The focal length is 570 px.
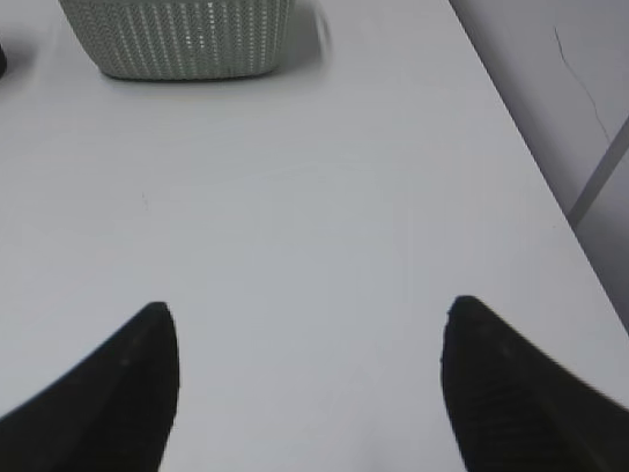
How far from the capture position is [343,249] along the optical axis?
401 millimetres

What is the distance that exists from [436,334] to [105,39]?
0.350 meters

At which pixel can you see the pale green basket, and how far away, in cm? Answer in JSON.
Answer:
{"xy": [180, 22], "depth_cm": 45.1}

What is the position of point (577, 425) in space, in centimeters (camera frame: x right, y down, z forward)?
(3.4, 2.5, 7.5)

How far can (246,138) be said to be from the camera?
0.466 meters

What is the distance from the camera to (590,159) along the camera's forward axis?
1.370ft

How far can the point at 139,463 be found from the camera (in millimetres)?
98

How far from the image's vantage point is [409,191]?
0.435m

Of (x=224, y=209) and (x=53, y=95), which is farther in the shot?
(x=53, y=95)

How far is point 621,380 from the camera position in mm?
349

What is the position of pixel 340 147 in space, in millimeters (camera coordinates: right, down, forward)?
(21, -72, 462)

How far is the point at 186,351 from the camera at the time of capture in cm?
35.2

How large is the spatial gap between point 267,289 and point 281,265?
0.83 inches

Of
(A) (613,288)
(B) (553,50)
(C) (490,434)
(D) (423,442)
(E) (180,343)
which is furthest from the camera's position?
(B) (553,50)

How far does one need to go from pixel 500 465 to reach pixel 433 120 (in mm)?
420

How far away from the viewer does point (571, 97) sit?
43.1cm

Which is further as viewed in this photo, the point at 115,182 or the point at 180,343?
the point at 115,182

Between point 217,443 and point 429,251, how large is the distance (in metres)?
0.189
